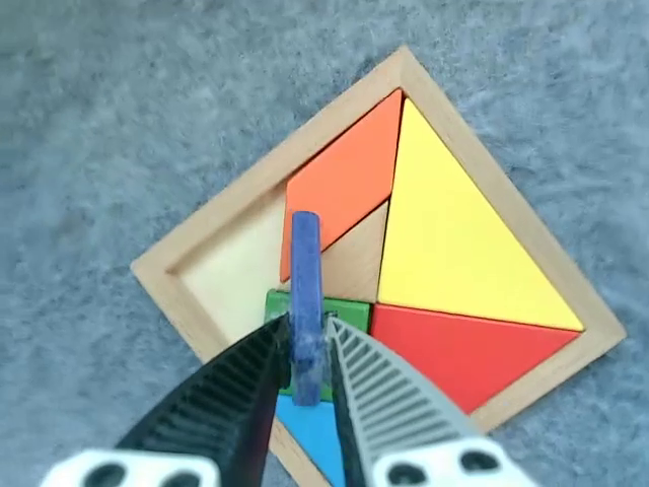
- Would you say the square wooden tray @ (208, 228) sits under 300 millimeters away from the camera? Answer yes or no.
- Yes
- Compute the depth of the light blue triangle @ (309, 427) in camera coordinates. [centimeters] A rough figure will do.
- 16 centimeters
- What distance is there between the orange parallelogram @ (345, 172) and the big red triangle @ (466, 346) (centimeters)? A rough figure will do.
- 7 centimeters
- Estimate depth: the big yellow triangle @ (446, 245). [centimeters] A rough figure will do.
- 15 centimeters
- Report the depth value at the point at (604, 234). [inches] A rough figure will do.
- 6 inches
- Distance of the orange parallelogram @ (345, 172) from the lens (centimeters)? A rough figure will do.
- 15 centimeters
